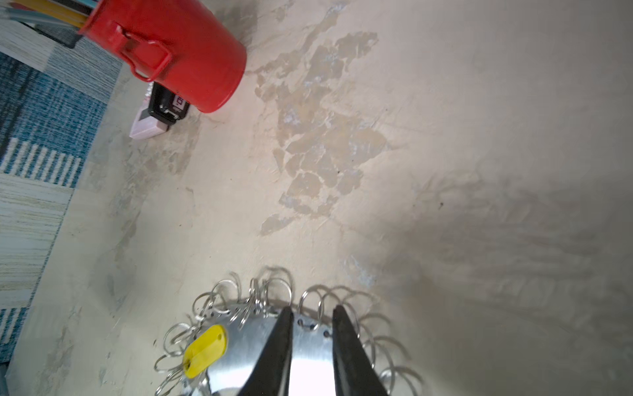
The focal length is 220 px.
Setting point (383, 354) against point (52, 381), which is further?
point (52, 381)

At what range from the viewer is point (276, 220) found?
0.588ft

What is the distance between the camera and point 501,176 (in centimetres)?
11.2

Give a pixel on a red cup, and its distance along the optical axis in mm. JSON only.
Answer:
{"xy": [192, 58], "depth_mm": 211}

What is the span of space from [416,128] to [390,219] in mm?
56

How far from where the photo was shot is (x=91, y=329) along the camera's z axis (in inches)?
11.56

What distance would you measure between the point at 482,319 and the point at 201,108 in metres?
0.303

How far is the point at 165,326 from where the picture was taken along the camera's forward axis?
21.8 centimetres

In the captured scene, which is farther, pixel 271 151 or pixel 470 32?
pixel 271 151

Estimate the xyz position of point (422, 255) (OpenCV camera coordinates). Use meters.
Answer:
(0.060, 0.031, 0.122)

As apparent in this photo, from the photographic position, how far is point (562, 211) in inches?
3.88

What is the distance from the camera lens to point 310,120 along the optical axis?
185 mm

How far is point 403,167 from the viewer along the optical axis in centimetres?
13.8

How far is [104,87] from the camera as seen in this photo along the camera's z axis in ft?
1.832

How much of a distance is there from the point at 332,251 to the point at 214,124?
20.2 cm

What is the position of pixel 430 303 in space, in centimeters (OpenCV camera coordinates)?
(6.0, 5.2, 11.5)

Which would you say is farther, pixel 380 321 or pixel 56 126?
pixel 56 126

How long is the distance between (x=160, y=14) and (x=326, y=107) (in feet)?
0.508
